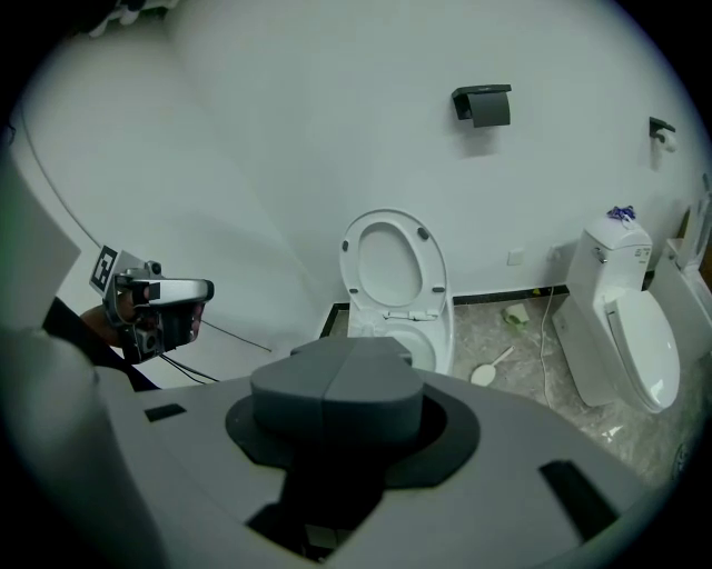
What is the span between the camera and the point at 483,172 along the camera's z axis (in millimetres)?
490

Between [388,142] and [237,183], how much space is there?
2.652ft

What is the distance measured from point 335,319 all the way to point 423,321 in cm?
91.6

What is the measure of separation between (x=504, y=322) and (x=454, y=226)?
674mm

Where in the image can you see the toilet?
(395, 277)

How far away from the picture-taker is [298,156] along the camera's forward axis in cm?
64.2

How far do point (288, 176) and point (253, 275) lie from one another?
54.2 centimetres

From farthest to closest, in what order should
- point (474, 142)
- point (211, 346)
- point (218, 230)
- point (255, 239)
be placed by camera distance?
point (255, 239)
point (218, 230)
point (211, 346)
point (474, 142)

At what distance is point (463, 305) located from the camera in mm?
1003

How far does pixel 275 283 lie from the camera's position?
3.055ft

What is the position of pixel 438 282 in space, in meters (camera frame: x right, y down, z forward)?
(0.262, 0.003, 0.497)

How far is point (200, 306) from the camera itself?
0.591 ft

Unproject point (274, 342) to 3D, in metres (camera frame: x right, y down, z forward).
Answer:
(-0.460, 0.345, 0.862)

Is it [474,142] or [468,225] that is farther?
[468,225]

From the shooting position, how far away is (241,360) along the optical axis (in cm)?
68.0

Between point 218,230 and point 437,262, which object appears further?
point 218,230

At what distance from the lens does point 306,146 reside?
60.2 centimetres

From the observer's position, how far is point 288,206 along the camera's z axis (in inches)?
33.40
